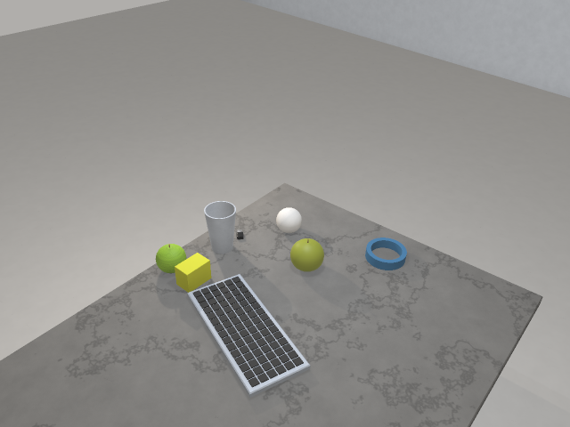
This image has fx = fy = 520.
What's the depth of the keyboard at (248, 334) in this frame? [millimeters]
1042
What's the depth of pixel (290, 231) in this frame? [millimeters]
1326
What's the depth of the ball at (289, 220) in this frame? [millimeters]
1309
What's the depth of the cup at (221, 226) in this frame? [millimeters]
1217
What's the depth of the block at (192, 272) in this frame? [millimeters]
1140
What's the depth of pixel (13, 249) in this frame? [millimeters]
2281
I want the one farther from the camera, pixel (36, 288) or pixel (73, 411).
pixel (36, 288)
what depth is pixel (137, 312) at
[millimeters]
1107
